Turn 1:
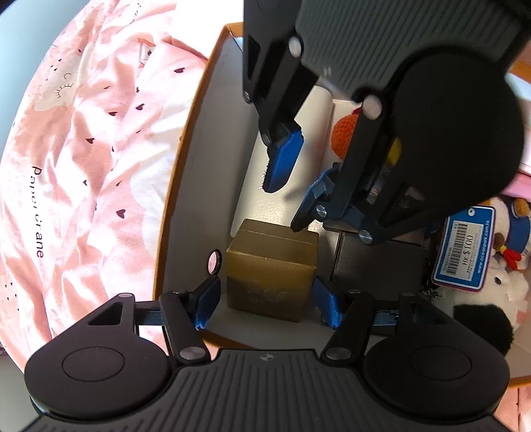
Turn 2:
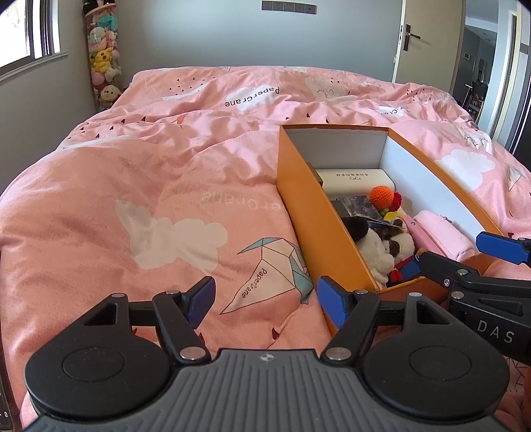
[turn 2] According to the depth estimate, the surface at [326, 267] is 227 millimeters from the camera.
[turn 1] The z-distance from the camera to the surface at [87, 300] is 231 millimeters.
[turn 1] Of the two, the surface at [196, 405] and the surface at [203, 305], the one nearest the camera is the surface at [196, 405].
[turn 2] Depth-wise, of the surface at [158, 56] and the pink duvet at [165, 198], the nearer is the pink duvet at [165, 198].
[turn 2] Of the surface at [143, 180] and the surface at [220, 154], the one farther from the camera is the surface at [220, 154].
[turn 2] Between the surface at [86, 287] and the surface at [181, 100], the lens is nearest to the surface at [86, 287].
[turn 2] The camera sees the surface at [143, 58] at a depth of 1387 millimeters.
